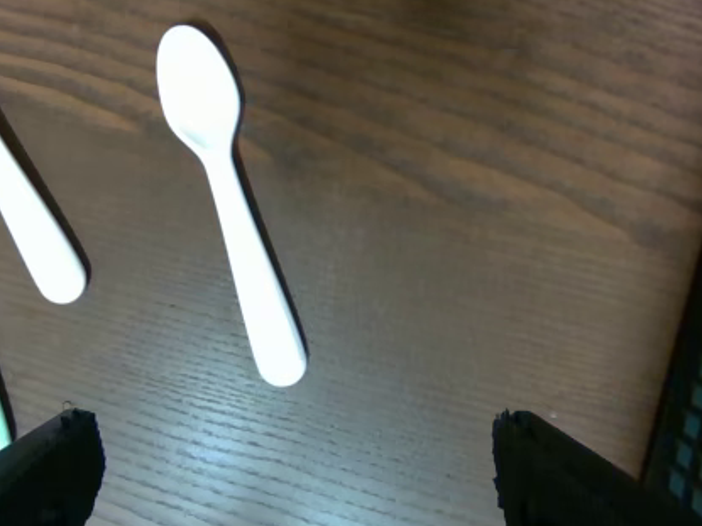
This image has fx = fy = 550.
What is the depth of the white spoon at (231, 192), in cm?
23.9
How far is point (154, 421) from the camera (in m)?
0.253
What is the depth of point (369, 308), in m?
0.247
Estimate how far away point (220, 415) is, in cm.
25.2
